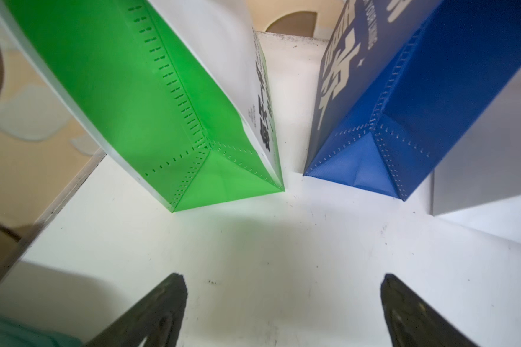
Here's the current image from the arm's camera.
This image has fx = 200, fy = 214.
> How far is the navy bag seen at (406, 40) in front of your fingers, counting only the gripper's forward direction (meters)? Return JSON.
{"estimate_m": 0.054}
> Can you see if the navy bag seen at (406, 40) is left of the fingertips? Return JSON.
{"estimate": false}
